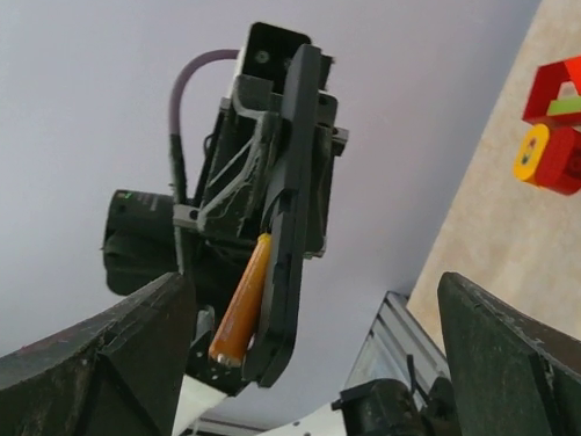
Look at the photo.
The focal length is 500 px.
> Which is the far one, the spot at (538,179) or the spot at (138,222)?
spot at (538,179)
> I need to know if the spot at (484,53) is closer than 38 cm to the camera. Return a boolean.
False
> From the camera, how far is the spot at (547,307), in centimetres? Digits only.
47.1
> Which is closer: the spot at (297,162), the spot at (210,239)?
spot at (297,162)
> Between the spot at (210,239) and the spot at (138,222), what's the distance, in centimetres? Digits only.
10.0
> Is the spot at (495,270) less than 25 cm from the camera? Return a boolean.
False
